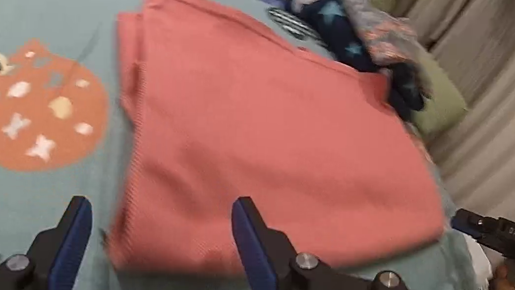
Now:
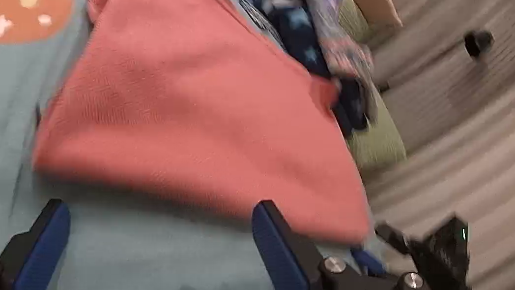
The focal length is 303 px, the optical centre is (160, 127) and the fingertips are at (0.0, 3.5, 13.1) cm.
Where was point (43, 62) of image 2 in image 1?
[95, 182]
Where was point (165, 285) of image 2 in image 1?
out of view
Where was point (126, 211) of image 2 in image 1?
out of view
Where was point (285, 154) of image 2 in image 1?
[352, 177]
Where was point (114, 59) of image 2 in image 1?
[164, 152]
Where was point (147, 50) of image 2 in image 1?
[194, 124]
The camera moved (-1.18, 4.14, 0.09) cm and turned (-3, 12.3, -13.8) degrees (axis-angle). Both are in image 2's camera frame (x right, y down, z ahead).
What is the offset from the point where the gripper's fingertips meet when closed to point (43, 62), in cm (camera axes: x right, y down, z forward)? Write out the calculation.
In image 1: (95, 182)
Lens distortion: small
Corrected for the turn = (95, 182) rotated by (3, -12.3, 13.8) degrees = (13, 143)
Parallax in y = 143 − 62 = 81 px
Pixels from centre = 143 − 127 = 16 px
Depth = (focal length × move down − pixels from centre × move ahead) / parallax = (303 × 4.14 − 16 × 0.09) / 81 = (1254.42 − 1.44) / 81 = 1252.98 / 81 = 15.5 cm
Right of the camera ≈ -6.3 cm
Down from the camera ≈ -3.5 cm
Offset = (right, down, depth) − fingertips = (-6.3, -3.5, 15.5) − (0.0, 3.5, 13.1) = (-6.3, -7.0, 2.4) cm
Is that point where the fingertips would close? no
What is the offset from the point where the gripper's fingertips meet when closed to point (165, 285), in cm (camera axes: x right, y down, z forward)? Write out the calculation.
In image 1: out of view, so can't triangulate
Estimated depth ≈ 11.9 cm
Right of the camera ≈ 0.2 cm
Down from the camera ≈ 6.9 cm
Offset = (right, down, depth) − fingertips = (0.2, 6.9, 11.9) − (0.0, 3.5, 13.1) = (0.2, 3.4, -1.2) cm
Is that point where the fingertips would close? no
